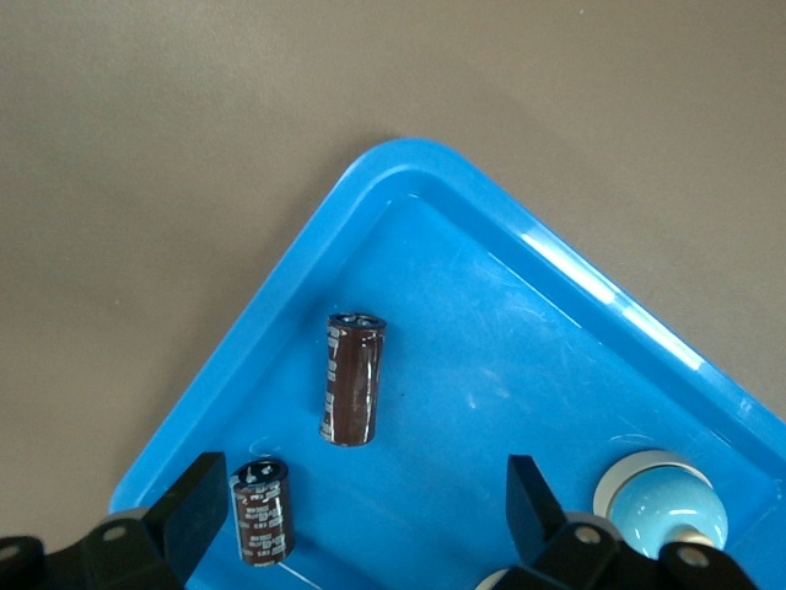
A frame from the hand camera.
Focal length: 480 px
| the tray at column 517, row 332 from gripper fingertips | 4.9 inches |
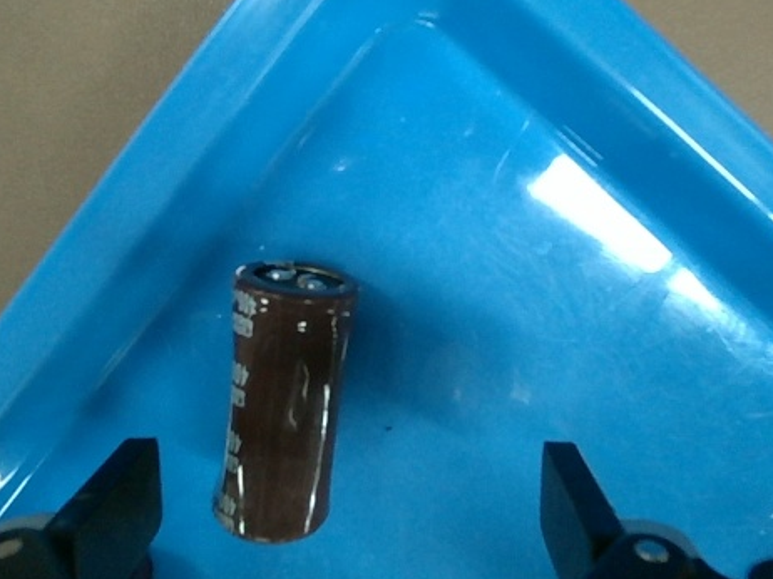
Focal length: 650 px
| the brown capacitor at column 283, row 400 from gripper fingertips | 1.4 inches |
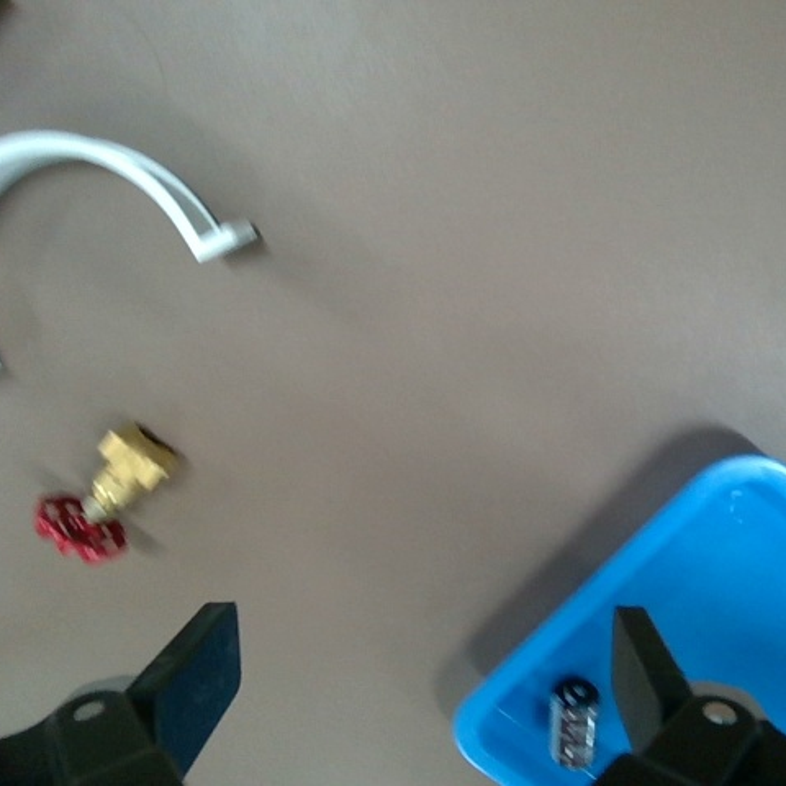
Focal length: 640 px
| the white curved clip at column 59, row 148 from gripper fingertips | 11.8 inches |
